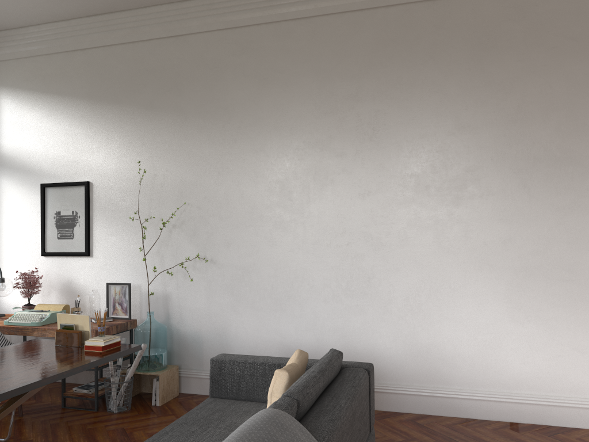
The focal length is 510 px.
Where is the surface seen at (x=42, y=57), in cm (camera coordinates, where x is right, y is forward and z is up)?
(-284, 576, 197)

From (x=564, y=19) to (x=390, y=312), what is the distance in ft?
9.35

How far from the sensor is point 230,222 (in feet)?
16.6

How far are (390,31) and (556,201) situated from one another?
2067 mm

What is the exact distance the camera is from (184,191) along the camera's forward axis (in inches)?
205

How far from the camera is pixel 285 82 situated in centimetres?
491

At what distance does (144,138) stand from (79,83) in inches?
41.5

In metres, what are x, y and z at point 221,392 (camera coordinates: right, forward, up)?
(-0.56, 3.88, -1.22)

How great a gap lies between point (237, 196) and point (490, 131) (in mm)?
2393

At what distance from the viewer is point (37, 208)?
5.76 metres

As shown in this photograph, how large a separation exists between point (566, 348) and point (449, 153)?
1.88 meters

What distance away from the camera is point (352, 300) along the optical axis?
4.70m

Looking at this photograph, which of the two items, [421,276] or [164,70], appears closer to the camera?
[421,276]

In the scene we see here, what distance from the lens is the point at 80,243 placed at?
18.3 feet

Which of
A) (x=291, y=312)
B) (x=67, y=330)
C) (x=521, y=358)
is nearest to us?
(x=67, y=330)

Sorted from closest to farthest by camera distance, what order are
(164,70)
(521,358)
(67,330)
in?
1. (67,330)
2. (521,358)
3. (164,70)

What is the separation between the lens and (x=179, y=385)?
17.1 feet

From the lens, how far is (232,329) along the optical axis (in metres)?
5.05

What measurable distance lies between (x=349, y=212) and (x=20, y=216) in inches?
150

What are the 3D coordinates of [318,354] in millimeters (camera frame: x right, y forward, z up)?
(230, 4793, -1147)

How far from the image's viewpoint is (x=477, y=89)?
4399 mm

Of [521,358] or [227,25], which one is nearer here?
[521,358]

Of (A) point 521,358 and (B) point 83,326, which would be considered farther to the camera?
(A) point 521,358
